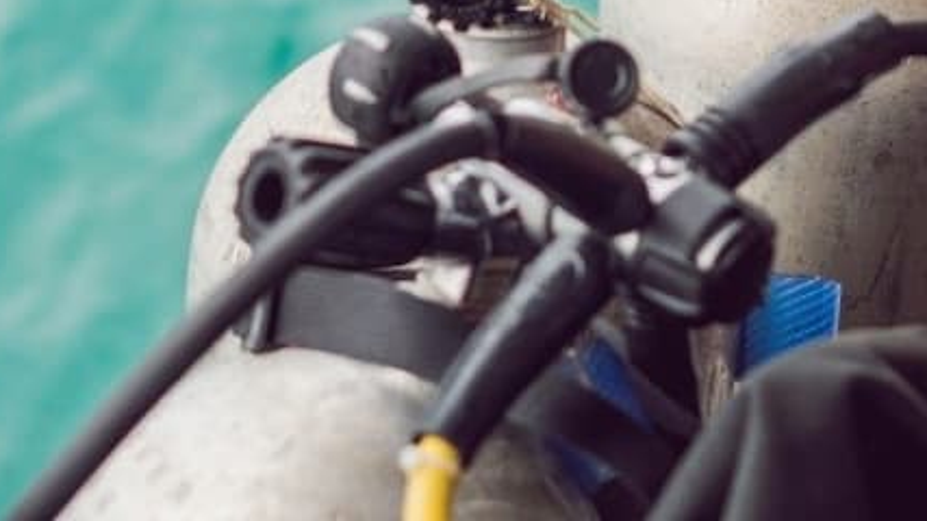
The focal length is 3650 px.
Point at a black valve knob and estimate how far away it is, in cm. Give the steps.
Location: (313, 172)
Endpoints: (244, 172), (428, 242)
Apparent size = sqrt((428 - 244)^2 + (242 - 172)^2) = 197 px
Real size ≈ 6.6 cm
Distance = focal length * real size / apparent size = 3650 * 6.6 / 197 = 122.3 cm
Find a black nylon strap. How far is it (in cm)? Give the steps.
Location: (428, 354)
Endpoints: (276, 289), (676, 459)
Apparent size = sqrt((676 - 276)^2 + (459 - 289)^2) = 435 px
Real size ≈ 15.3 cm
Distance = focal length * real size / apparent size = 3650 * 15.3 / 435 = 128.4 cm
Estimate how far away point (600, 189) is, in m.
1.21
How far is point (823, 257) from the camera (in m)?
1.57
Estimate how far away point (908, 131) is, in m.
1.55
